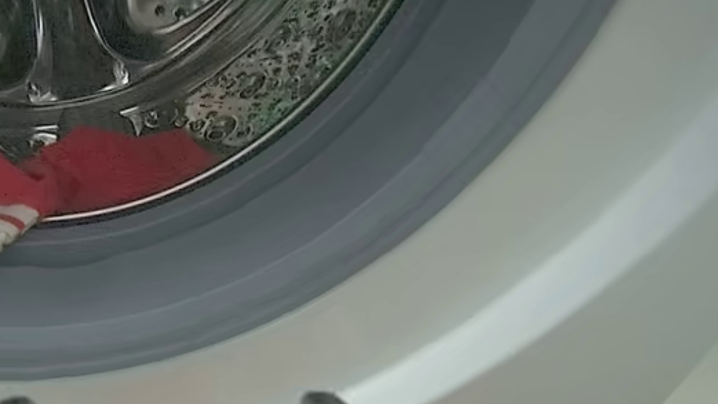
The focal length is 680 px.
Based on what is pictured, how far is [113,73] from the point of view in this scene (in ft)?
1.637

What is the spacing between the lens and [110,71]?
0.497 m

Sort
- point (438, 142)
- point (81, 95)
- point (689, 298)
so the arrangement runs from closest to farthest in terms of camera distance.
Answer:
point (438, 142) → point (689, 298) → point (81, 95)

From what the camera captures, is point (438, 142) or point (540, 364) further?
point (540, 364)

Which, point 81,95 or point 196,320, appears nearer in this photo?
point 196,320

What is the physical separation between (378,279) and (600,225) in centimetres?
7.5

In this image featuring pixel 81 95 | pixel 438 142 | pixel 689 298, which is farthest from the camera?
pixel 81 95

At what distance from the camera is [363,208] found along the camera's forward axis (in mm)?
234

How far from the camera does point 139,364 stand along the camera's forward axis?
240mm

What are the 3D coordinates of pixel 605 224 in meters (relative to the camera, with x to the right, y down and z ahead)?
(0.081, 0.010, 0.263)

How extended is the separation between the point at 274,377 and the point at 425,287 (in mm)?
65

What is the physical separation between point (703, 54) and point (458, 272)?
0.094 meters

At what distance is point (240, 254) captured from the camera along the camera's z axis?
0.811 feet

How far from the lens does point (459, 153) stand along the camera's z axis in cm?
23.7

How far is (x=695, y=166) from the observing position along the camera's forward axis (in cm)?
25.6

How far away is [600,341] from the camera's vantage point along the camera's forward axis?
313mm

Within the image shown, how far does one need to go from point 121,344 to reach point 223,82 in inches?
12.22

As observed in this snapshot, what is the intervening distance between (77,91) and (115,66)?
0.033 meters

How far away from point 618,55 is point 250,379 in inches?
6.23

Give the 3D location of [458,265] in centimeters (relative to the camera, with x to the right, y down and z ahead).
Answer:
(3.5, 2.4, 26.3)

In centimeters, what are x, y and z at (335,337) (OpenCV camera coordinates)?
(-0.8, 5.2, 26.5)

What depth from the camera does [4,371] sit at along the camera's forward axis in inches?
8.59

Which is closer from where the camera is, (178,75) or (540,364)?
(540,364)
